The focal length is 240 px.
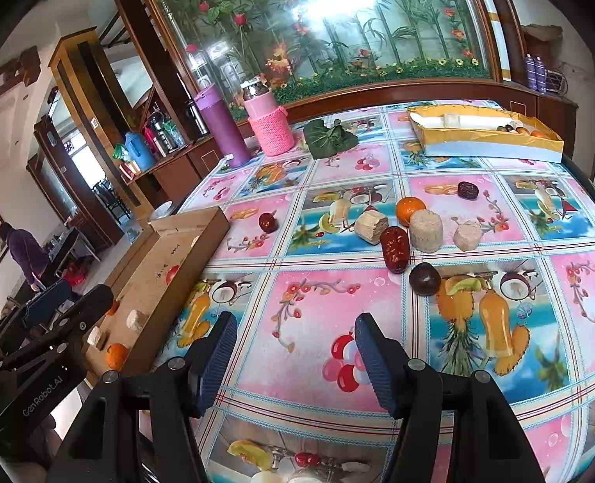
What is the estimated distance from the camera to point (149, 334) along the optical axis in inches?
8.05

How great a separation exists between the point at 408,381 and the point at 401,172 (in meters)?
0.304

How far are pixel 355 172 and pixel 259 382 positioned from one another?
305 mm

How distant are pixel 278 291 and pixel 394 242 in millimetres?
117

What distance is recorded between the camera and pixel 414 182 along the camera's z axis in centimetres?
28.1

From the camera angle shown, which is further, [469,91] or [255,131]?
[469,91]

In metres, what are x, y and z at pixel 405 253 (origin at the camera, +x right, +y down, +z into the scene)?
(0.090, 0.010, 0.186)

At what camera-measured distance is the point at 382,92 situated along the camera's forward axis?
40.27 inches

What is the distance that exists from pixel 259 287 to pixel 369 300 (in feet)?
0.371

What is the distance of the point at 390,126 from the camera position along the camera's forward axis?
0.455m

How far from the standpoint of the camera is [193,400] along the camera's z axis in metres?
0.058

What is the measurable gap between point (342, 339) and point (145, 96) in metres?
5.550

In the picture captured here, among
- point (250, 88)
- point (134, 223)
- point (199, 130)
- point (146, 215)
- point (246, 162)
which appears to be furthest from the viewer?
point (134, 223)

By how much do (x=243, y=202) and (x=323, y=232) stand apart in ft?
0.600

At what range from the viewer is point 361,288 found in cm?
20.0

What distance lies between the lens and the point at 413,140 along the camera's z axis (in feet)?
1.231

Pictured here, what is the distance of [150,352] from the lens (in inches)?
7.93

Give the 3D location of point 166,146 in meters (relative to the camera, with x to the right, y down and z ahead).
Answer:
(-1.041, -0.778, 1.606)

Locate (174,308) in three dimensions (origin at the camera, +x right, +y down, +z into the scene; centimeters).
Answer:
(-14.2, 7.6, 24.2)

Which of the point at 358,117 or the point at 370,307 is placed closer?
the point at 370,307

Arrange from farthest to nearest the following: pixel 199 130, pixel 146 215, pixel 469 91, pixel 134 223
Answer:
pixel 134 223
pixel 146 215
pixel 199 130
pixel 469 91

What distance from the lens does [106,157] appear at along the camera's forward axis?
159.7 centimetres

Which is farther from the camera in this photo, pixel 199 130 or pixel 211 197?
pixel 199 130
